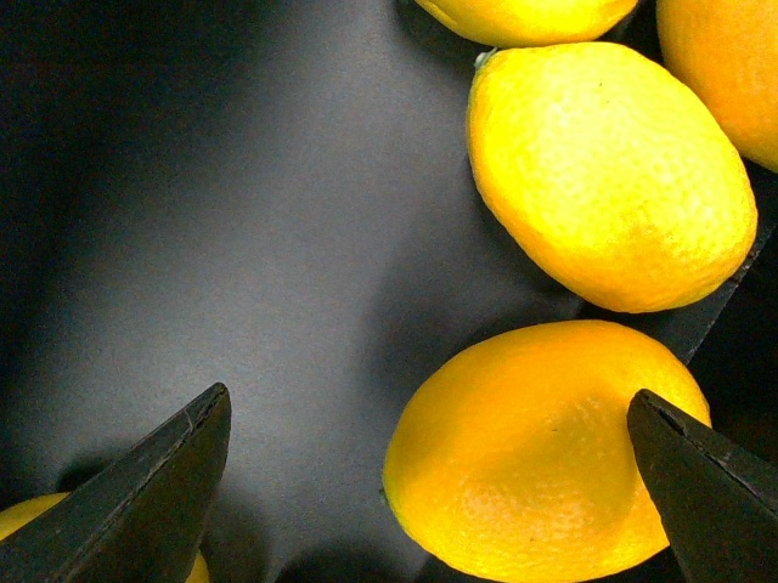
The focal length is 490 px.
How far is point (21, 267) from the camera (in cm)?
17.2
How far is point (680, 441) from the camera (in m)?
0.08
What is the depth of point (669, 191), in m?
0.10
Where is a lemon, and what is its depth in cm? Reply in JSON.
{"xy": [603, 164], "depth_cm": 10.4}
